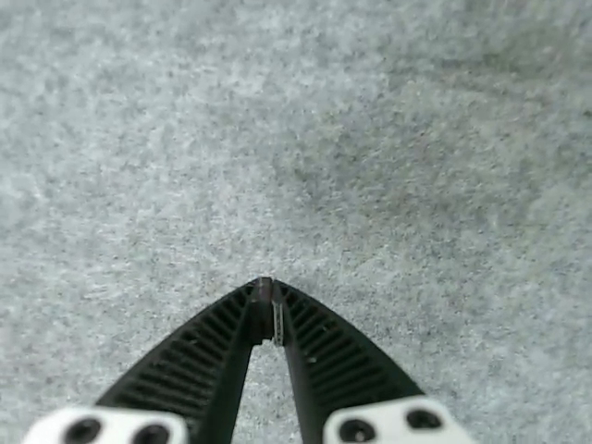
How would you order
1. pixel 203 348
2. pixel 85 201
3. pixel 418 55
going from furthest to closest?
pixel 85 201
pixel 418 55
pixel 203 348

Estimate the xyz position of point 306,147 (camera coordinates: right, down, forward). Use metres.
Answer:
(0.006, -0.021, 0.129)

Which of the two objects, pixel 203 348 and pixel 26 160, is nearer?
pixel 203 348

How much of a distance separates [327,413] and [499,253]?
0.091m

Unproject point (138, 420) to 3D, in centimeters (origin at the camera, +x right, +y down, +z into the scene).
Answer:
(-2.6, 3.5, 7.3)

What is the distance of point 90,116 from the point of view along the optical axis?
5.07 inches

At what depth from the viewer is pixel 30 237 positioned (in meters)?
0.145

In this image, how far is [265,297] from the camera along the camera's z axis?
0.385ft

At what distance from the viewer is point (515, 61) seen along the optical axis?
0.118 metres

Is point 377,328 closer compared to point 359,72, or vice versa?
point 359,72

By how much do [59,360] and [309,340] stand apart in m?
0.116

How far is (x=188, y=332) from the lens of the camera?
0.330 feet

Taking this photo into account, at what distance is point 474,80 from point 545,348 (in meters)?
0.100

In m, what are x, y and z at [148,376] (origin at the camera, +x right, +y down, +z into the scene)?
(-0.028, 0.033, 0.087)

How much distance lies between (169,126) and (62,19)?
0.133ft

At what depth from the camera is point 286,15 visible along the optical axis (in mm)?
116

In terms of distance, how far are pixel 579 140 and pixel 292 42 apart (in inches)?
3.50

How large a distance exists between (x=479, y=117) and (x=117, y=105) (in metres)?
0.107

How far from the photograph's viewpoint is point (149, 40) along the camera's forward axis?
120 mm

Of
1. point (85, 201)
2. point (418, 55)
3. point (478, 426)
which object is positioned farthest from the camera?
point (478, 426)

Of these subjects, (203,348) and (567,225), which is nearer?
(203,348)

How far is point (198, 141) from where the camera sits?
0.426 ft

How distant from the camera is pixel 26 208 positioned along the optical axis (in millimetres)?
141
